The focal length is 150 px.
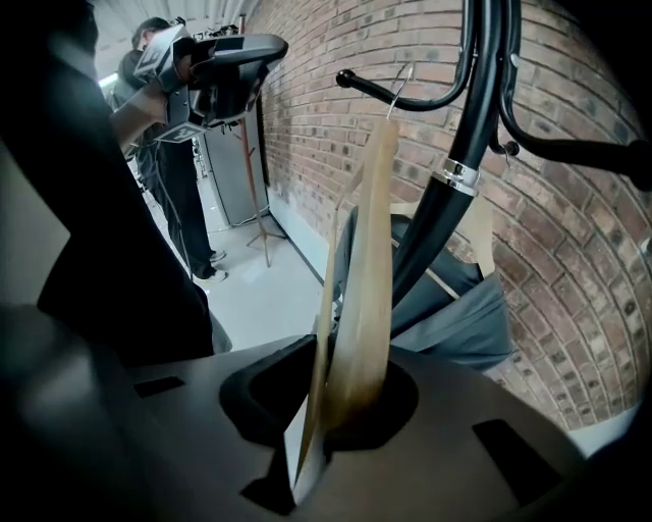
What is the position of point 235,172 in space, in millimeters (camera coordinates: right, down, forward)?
(-900, -858, 1306)

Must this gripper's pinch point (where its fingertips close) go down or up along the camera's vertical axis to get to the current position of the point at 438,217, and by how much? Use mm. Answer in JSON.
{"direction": "up", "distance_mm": 95}

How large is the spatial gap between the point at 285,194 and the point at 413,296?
4.291 feet

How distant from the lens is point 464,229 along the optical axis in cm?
32.9

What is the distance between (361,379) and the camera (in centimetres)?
6.1

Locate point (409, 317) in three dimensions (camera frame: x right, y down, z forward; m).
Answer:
(0.194, 0.138, 0.317)

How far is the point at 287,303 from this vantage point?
108.0cm

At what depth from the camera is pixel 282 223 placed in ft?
5.015

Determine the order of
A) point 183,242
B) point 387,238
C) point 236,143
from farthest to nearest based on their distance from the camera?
1. point 236,143
2. point 183,242
3. point 387,238

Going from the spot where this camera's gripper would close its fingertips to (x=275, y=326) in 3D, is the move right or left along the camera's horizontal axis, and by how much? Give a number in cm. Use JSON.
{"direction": "left", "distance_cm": 32.9}

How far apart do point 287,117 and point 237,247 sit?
1205 mm

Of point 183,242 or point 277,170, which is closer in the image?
point 183,242

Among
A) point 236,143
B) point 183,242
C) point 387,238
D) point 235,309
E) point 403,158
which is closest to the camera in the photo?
point 387,238

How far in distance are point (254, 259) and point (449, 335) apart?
141.8 centimetres

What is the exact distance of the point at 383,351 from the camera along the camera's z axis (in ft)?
0.211

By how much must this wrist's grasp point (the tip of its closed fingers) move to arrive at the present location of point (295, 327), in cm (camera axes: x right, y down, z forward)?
(-19.0, 41.7, 86.6)

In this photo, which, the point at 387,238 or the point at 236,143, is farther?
the point at 236,143

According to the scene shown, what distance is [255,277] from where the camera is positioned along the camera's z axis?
119.8 cm

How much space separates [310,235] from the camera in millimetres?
1129

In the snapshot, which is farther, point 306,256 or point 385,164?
point 306,256

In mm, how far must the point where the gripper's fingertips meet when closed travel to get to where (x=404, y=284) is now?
173

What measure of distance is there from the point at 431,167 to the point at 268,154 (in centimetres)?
151.4

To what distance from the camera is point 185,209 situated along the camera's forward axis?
2.371 ft

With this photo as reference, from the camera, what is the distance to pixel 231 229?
62.72 inches

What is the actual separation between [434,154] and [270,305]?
119.3 cm

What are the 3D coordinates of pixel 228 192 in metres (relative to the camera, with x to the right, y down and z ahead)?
(-1.000, -0.683, 1.372)

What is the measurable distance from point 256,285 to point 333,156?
104.4 cm
